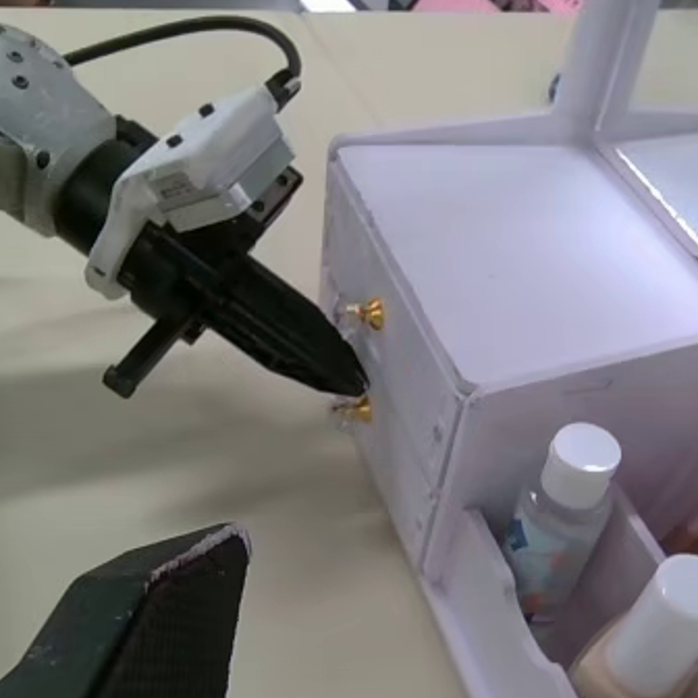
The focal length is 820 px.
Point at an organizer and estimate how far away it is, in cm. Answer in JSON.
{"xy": [595, 260], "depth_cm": 32.6}
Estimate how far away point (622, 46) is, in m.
0.359
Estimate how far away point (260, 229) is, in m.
0.317
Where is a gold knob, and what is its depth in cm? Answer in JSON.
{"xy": [368, 312], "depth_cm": 32.3}
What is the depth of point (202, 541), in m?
0.087
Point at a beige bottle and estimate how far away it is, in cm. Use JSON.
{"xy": [636, 667], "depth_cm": 24.6}
